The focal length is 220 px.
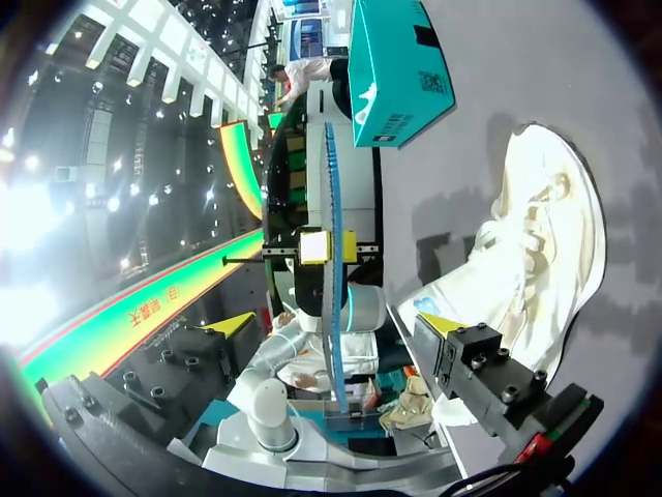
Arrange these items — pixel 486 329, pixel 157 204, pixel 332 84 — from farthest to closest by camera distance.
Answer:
1. pixel 157 204
2. pixel 332 84
3. pixel 486 329

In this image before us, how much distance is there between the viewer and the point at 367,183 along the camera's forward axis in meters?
2.591

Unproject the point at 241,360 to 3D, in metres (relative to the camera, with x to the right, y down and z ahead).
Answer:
(-0.045, 0.059, 0.086)

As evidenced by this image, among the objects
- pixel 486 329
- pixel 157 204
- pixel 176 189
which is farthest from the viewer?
pixel 176 189

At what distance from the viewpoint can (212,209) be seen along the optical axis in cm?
613.1

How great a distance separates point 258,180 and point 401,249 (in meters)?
6.223

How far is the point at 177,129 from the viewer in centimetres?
422.8

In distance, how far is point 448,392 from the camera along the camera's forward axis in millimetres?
64

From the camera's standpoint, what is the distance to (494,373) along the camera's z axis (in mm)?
46

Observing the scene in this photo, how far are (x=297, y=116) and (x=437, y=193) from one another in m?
2.622

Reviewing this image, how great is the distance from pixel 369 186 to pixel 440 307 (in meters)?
2.584

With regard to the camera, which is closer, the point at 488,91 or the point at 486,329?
the point at 486,329

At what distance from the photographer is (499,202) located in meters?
0.157

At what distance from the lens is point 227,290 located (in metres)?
6.255

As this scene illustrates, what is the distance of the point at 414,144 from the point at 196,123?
6.888m

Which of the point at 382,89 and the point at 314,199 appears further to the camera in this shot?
the point at 314,199

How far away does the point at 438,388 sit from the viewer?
0.371 m

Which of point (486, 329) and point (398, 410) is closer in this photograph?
point (486, 329)

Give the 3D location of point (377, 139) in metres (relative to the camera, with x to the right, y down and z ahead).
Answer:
(0.110, -0.263, 0.537)

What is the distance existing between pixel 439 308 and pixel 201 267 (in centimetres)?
665.1

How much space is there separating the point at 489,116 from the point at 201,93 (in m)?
7.348

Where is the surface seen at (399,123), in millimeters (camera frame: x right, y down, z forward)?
(137, -244, 409)

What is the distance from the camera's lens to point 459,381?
58 millimetres
